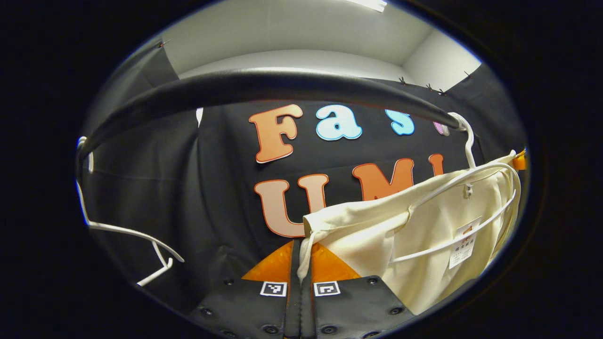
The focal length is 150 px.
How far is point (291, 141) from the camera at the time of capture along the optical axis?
660 mm

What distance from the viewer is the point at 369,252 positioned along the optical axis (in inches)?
5.87

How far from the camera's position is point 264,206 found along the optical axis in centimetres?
58.0

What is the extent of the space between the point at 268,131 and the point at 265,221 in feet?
1.532

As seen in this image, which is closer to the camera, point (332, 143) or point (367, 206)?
point (367, 206)

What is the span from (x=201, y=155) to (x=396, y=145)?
954 millimetres

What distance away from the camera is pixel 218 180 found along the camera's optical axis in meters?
0.601

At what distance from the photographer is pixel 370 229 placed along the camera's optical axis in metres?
0.165

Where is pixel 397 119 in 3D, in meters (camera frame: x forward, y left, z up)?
(0.663, -0.538, 0.329)

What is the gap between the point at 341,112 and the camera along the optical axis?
0.706 meters

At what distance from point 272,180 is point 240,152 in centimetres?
22.5

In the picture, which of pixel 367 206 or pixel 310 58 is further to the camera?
pixel 310 58

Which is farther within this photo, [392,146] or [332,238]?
[392,146]

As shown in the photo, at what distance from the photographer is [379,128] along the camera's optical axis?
0.660 metres

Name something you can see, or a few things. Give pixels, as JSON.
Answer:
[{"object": "cream garment", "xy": [424, 226]}]

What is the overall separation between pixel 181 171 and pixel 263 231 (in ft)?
1.483

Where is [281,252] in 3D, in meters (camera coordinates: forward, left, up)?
(0.112, 0.016, -0.079)

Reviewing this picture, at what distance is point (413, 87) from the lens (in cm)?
69.6
